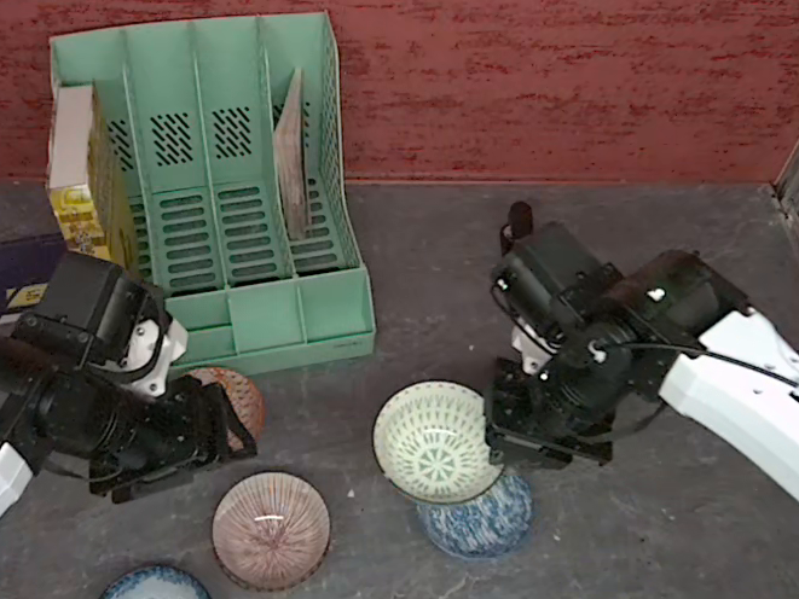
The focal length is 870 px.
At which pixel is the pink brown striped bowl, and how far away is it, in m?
(271, 528), 0.889 m
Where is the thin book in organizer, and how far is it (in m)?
(295, 181), 1.125 m
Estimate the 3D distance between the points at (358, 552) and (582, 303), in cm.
43.8
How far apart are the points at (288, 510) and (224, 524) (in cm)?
6.8
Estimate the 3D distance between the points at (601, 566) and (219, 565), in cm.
39.0
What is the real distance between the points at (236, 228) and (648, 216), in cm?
56.8
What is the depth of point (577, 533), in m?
0.922
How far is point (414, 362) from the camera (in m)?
1.052
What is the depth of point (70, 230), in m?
0.888
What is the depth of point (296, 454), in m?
0.973
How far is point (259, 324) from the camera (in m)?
1.018
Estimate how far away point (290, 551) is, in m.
0.870
